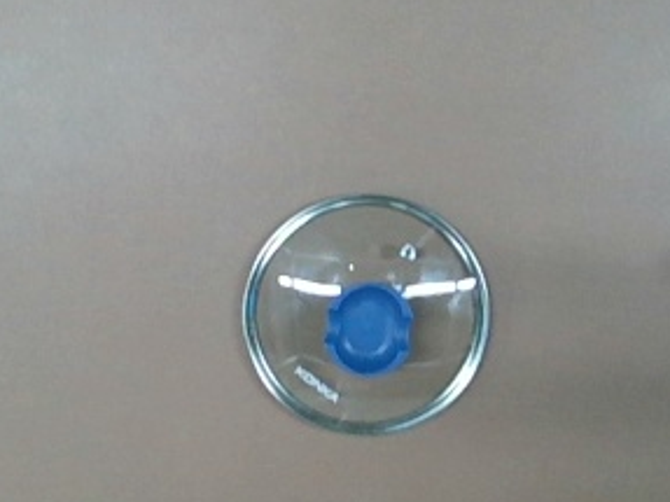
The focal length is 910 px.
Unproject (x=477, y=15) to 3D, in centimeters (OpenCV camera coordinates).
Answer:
(9.7, -16.2, 62.9)

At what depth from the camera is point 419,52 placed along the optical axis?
0.63m

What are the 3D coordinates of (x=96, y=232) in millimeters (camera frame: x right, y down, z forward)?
(-170, -13, 635)

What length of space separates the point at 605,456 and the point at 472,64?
296 millimetres

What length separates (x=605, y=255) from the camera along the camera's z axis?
2.125 feet

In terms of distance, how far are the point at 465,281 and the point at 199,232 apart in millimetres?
191

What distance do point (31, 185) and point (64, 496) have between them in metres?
0.23

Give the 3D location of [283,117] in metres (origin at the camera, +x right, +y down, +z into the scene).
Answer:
(-0.037, -0.093, 0.631)

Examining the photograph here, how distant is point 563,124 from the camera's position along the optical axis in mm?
638

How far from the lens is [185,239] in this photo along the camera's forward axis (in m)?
0.64

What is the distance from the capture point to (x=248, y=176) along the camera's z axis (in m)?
0.64

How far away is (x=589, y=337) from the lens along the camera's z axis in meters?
0.65

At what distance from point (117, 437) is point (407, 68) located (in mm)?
335

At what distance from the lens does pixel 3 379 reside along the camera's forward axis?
643mm

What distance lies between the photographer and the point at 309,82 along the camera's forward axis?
2.067ft

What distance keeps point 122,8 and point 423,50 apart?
0.690 feet

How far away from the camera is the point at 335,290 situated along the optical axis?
2.111 ft

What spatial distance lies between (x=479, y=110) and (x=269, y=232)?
0.17 metres
